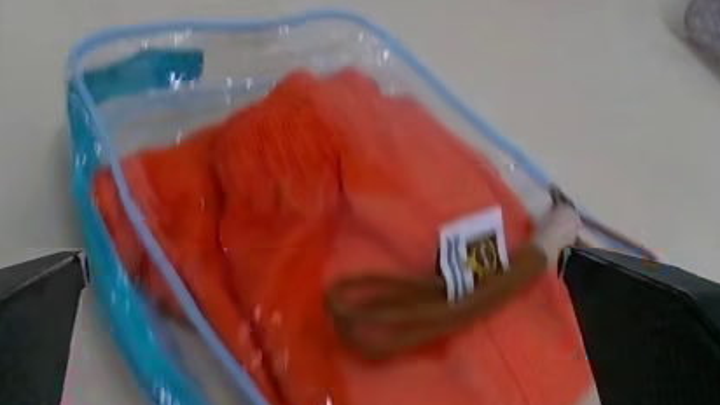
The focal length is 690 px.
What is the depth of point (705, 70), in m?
0.54
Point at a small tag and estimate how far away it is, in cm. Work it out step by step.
Location: (470, 245)
Edges: (463, 216), (482, 280)
Apparent size = √((482 - 463)² + (280 - 216)²) = 67 px
Physical size ≈ 2.2 cm
Distance from the camera = focal length · physical size / apparent size = 690 · 2.2 / 67 = 22.7 cm
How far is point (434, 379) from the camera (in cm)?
20.3
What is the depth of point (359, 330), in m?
0.20
